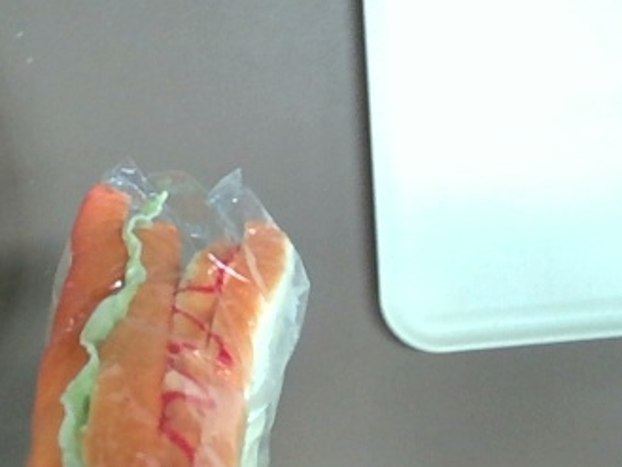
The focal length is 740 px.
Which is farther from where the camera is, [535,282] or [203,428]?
[535,282]

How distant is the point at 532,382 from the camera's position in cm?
43.5

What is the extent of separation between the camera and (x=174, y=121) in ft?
1.265

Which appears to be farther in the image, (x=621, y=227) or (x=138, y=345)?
(x=621, y=227)

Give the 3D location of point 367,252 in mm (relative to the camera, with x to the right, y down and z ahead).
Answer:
(30, 10, 410)

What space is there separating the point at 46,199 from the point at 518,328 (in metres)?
0.269

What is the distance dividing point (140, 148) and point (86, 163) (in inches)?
1.21

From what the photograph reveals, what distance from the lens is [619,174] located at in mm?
417

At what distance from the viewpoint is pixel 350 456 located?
1.413ft

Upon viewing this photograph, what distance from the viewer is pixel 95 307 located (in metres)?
0.136

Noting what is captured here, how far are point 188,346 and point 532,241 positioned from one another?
12.69 inches

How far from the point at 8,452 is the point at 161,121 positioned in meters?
0.212

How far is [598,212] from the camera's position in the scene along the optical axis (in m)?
0.420

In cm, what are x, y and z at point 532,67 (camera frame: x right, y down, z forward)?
(11.2, -8.6, 40.1)

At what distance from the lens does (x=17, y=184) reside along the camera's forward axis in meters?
0.379

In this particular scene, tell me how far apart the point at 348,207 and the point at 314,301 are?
56 mm

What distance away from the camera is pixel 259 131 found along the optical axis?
39.2 centimetres

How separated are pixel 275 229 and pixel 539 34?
0.278 meters

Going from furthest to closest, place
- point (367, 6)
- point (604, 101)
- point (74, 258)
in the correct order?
point (604, 101) > point (367, 6) > point (74, 258)

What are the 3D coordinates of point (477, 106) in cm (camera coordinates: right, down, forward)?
(8.5, -6.6, 40.1)

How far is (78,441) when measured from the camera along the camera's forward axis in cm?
11.0

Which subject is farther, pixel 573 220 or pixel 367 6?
pixel 573 220

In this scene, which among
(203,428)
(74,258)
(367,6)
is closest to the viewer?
(203,428)
